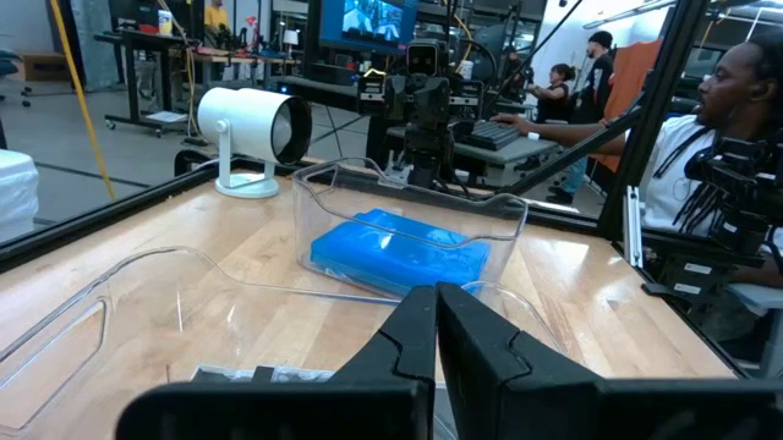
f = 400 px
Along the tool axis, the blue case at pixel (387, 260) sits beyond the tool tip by 12.2 in.
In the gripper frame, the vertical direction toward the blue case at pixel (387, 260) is down.
